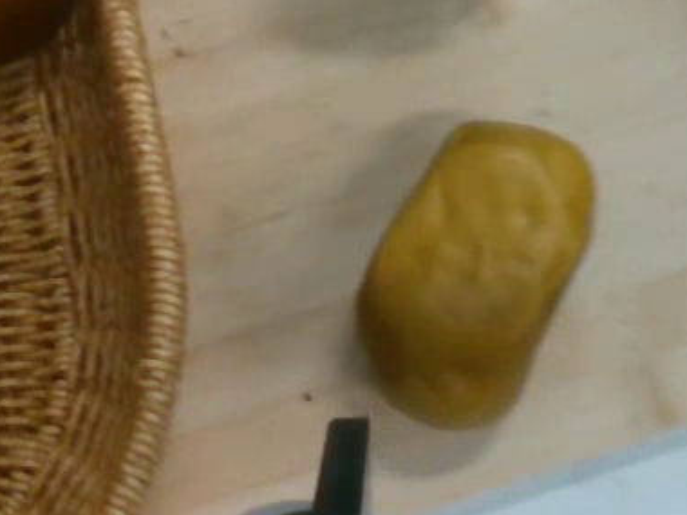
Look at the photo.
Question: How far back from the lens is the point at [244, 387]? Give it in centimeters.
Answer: about 34.1cm

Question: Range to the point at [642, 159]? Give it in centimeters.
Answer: about 34.6cm

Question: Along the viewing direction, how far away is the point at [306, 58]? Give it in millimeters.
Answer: about 361mm

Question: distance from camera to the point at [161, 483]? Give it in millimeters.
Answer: about 337mm

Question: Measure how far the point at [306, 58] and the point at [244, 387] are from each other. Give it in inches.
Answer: about 4.3in

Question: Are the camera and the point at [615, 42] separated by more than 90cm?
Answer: no

